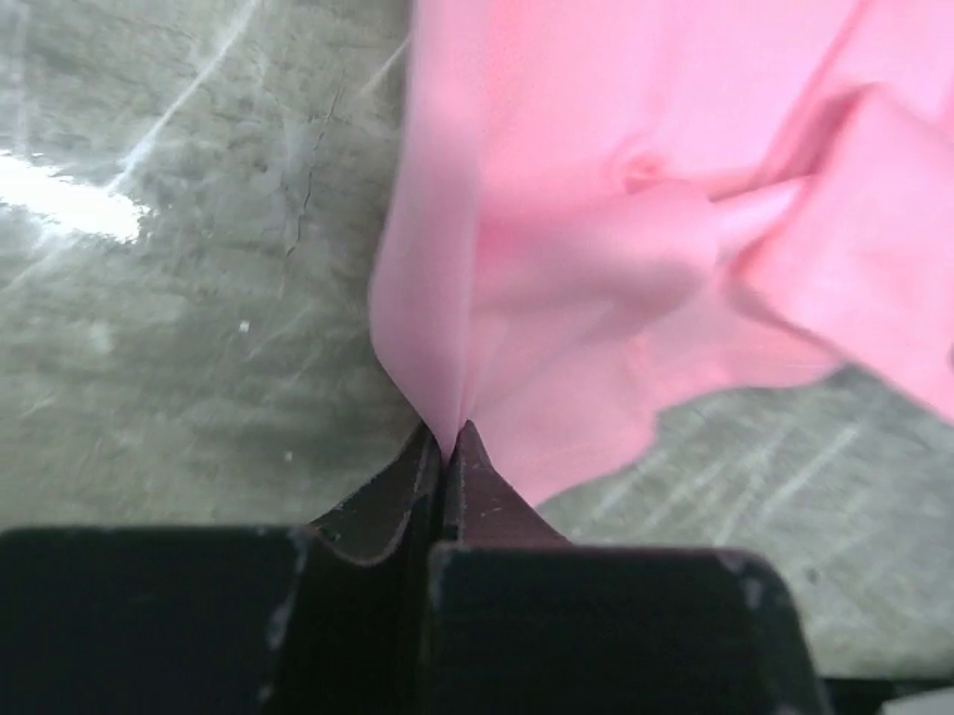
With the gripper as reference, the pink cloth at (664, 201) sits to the right.
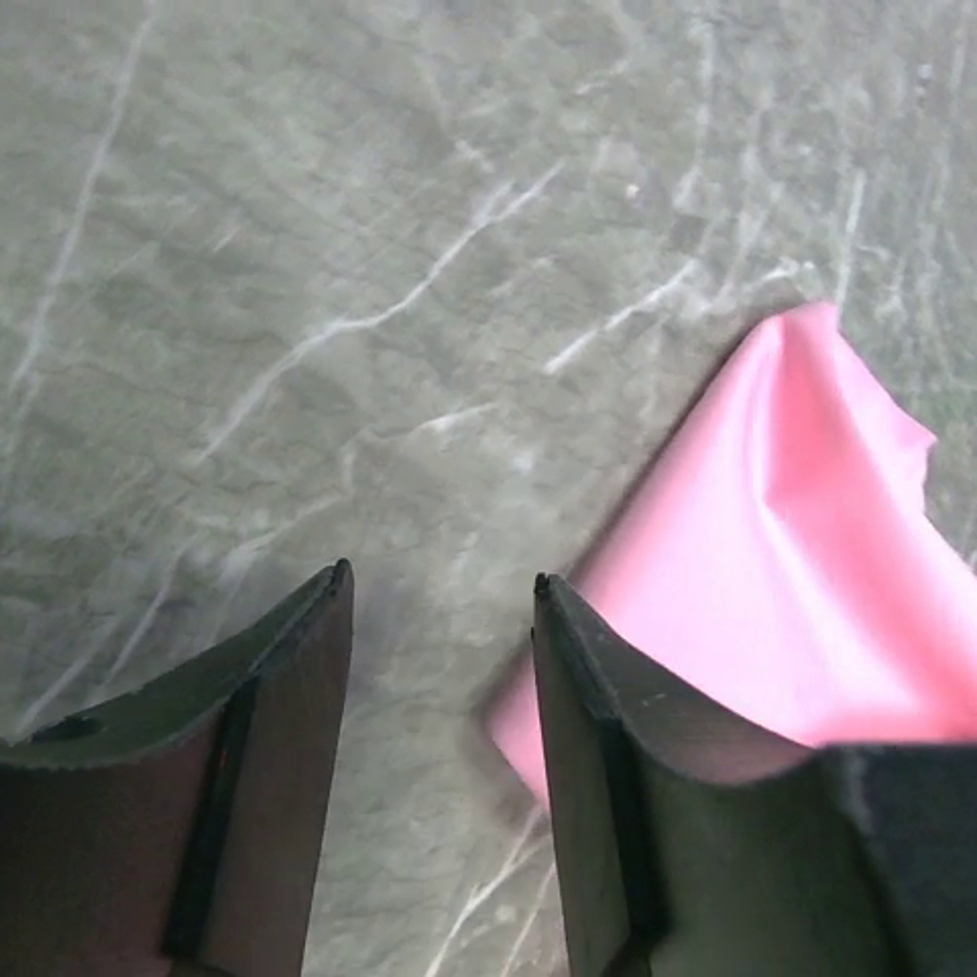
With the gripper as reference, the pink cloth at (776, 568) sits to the right.
